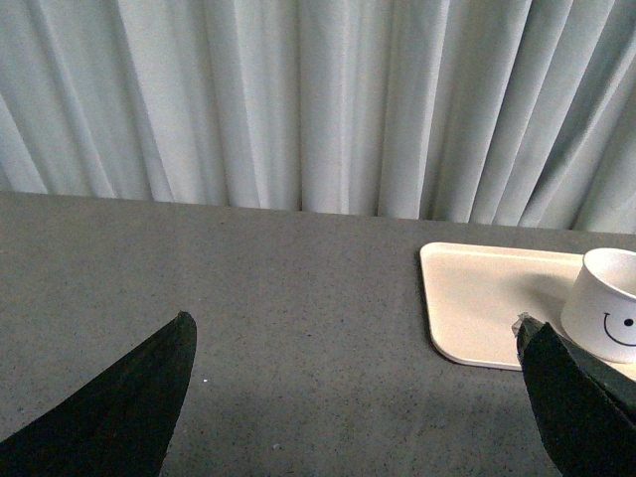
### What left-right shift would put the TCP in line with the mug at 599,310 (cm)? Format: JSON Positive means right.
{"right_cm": 25.7}

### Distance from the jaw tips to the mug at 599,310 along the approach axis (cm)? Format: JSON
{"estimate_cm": 21.1}

